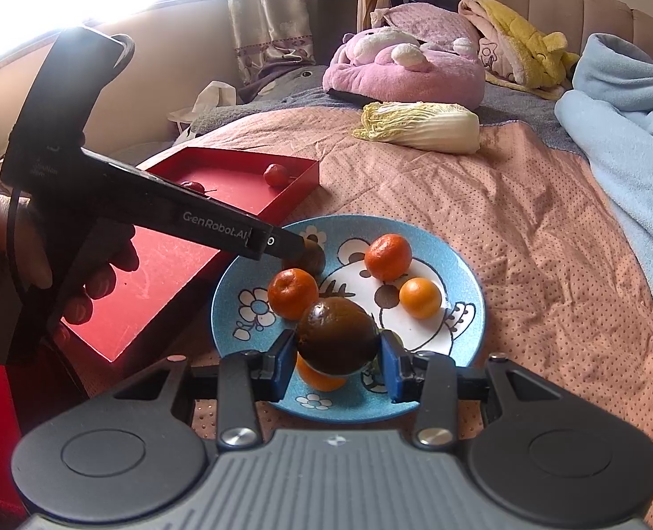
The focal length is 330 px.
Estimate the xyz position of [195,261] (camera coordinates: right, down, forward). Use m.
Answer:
(-0.128, -0.003, 0.309)

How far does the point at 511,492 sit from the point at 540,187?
17.06 inches

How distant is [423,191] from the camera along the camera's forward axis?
14.39 inches

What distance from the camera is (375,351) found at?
0.443 feet

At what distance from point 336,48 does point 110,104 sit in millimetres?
1147

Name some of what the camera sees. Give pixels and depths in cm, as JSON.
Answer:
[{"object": "red tray", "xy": [232, 179], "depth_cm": 44.1}, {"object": "blue cartoon plate", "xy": [465, 288], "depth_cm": 24.1}, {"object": "napa cabbage", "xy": [423, 126], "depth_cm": 44.9}]

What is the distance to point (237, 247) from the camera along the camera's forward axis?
0.159m

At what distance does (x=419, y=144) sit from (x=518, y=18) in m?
0.907

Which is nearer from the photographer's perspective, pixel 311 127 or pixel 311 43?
pixel 311 127

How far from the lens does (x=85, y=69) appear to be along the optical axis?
0.093 m

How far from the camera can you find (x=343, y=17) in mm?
1417

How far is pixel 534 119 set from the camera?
0.610 metres

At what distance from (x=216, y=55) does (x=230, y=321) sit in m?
1.634

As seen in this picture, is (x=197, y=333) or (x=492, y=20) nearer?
(x=197, y=333)

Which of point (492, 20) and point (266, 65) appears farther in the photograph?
point (266, 65)

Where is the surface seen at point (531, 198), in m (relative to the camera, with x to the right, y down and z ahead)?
(0.255, -0.082, 0.352)

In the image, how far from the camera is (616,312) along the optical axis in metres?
0.210

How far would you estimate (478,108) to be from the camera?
634mm
